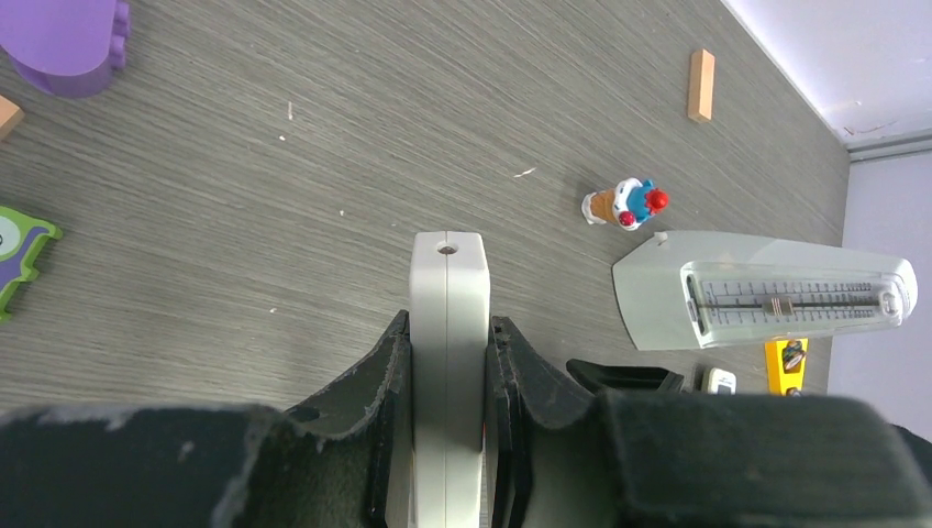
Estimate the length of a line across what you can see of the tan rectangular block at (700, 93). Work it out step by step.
Real size ≈ 8.0 cm
Edges: (699, 121), (703, 50)
Size in pixels = √((703 − 699)² + (121 − 50)²) = 71 px
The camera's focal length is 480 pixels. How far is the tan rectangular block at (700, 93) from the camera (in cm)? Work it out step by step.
Distance from the camera = focal length × real size ÷ size in pixels = 480 × 8.0 ÷ 71 = 54.1 cm
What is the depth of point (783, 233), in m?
0.655
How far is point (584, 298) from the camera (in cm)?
42.5
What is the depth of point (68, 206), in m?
0.225
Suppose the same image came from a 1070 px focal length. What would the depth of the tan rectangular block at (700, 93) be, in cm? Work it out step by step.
Distance from the camera = focal length × real size ÷ size in pixels = 1070 × 8.0 ÷ 71 = 120.6 cm
